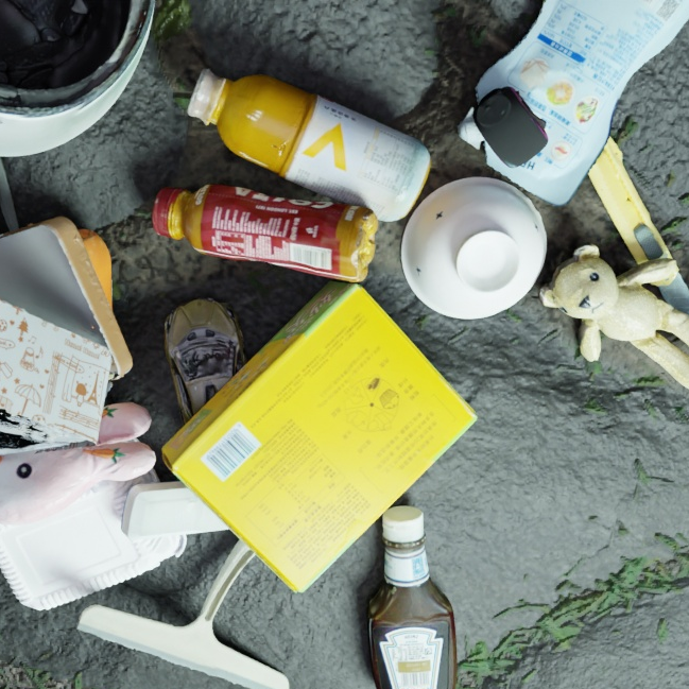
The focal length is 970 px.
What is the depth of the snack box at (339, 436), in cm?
80.0
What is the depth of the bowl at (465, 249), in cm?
77.8
